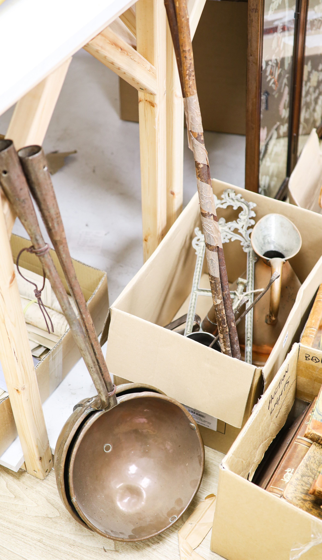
depth of the point at (x=191, y=379)
=> 5.4 feet
Which sits in front relative to the camera, the point at (x=182, y=400) or the point at (x=81, y=13)?
=> the point at (x=81, y=13)
What's the depth to the metal rod at (x=60, y=242)?
=> 4.3 feet
